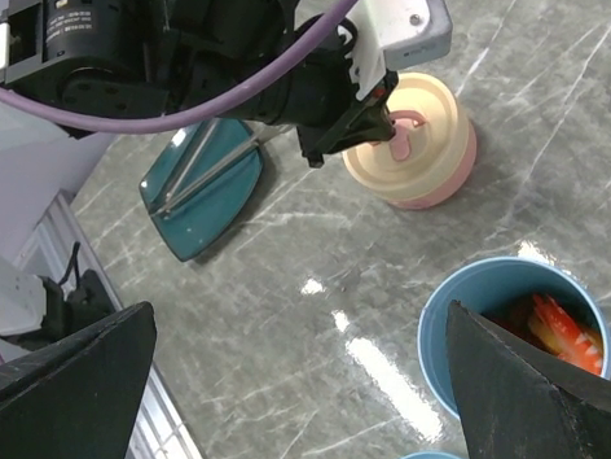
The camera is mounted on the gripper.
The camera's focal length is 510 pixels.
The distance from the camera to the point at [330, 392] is 51 centimetres.
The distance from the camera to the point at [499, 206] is 47 centimetres.
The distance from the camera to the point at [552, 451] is 8 centimetres.
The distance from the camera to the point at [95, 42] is 28 centimetres.
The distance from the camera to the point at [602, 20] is 46 centimetres.
